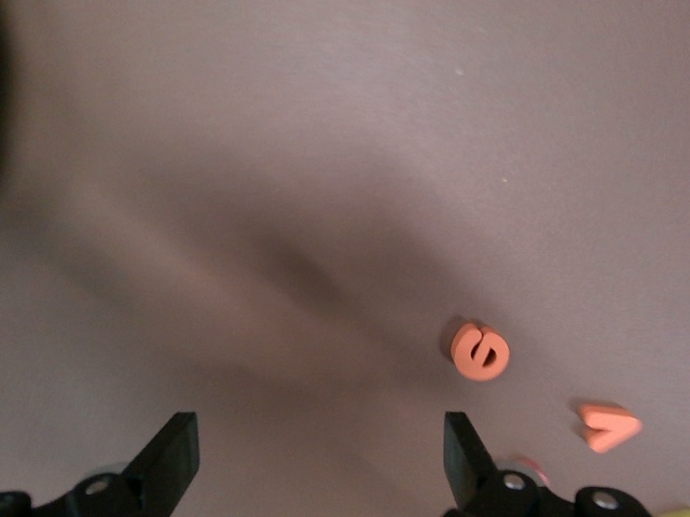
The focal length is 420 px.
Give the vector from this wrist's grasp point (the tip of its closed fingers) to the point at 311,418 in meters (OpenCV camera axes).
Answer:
(-0.009, 0.017, 0.049)

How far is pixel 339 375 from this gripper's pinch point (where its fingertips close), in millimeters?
43

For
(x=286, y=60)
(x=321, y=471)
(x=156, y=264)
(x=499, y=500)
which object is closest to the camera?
(x=499, y=500)

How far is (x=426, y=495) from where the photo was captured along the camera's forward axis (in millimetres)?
223

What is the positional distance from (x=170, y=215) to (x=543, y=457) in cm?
21.9

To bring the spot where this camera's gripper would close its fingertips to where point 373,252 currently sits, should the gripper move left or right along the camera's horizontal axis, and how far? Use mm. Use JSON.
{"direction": "right", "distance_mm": 22}

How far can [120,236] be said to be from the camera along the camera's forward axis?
0.192 m

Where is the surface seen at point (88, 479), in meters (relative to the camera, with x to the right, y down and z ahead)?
(-0.065, 0.054, 0.104)

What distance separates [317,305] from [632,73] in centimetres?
16.3

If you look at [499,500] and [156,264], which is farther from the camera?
[156,264]

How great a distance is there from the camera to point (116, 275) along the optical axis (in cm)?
19.7

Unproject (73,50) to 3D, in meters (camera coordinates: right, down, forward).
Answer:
(-0.113, -0.088, 0.171)

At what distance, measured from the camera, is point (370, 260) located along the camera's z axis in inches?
7.49

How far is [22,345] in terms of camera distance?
209mm

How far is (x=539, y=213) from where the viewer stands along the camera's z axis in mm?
181

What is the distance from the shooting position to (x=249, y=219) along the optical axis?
0.614 ft

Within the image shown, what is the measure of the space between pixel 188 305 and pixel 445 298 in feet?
0.400

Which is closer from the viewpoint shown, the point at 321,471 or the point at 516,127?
the point at 516,127

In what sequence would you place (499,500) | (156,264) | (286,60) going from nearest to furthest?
(499,500) → (286,60) → (156,264)

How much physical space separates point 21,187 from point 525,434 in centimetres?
26.8

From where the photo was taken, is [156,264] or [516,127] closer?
[516,127]

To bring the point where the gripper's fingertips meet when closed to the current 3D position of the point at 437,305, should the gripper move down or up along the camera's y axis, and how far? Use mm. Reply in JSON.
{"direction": "up", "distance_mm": 43}

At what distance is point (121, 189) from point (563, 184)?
194mm

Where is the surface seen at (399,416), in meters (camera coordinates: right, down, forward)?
(0.026, 0.078, 0.211)

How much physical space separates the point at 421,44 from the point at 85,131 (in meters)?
0.147

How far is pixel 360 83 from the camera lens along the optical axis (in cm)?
17.0

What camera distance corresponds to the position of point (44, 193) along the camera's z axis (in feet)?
0.615
